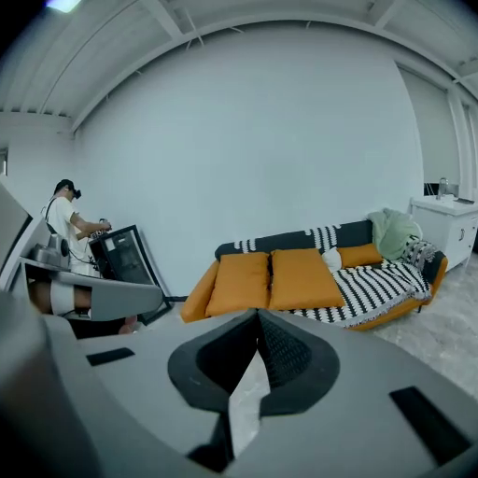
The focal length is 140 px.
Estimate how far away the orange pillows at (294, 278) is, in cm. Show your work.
Actual span ≈ 37.2 cm
Opposite edges: (271, 280), (333, 277)
Span in the image = √((333 - 271)² + (280 - 277)²) = 62 px
Depth = focal length · actual span / span in the image = 140 · 37.2 / 62 = 84.0 cm
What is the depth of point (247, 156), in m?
1.011
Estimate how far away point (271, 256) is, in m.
1.115
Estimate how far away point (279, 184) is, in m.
1.062
